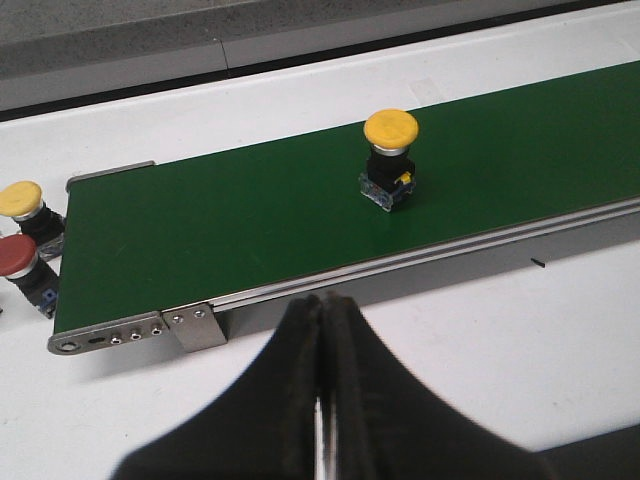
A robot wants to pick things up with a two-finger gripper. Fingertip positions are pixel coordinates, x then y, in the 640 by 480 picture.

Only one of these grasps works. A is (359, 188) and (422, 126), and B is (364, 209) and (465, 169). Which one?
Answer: A

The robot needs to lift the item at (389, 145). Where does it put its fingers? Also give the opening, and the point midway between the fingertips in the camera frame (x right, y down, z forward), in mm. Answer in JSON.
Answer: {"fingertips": [[349, 155], [429, 158]], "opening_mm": 59, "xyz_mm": [51, -45, 364]}

